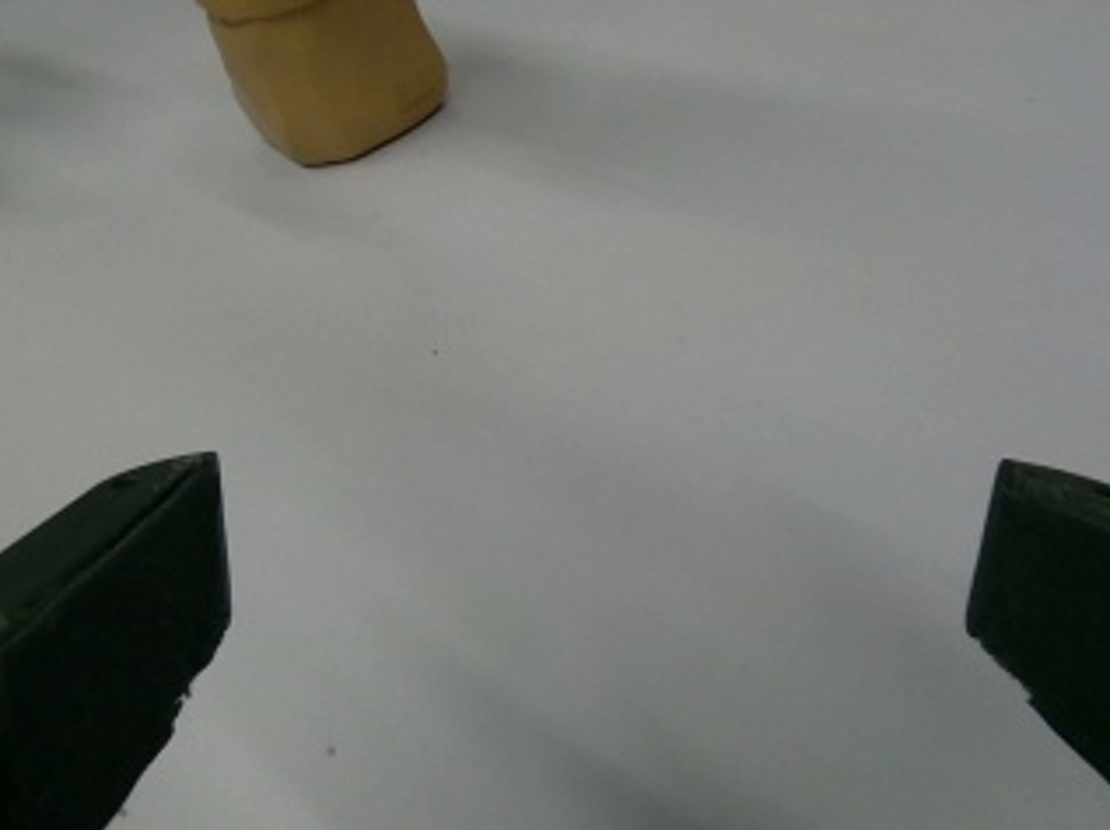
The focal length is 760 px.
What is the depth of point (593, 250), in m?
0.24
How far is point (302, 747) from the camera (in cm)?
15.3
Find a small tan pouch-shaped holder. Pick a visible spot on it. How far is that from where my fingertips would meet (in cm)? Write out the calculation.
Where the fingertips would meet: pixel (580, 464), depth: about 11.2 cm
Small tan pouch-shaped holder: pixel (334, 61), depth: about 27.1 cm
Ahead = object depth - fingertip depth = 27.1 - 11.2 = 15.9 cm
Right of the fingertips: about -7.5 cm
Down from the fingertips: about -13.5 cm
Total distance = sqrt(ahead^2 + right^2 + down^2) = sqrt(15.9^2 + (-7.5)^2 + (-13.5)^2) = 22.2 cm
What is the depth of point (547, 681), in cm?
15.3
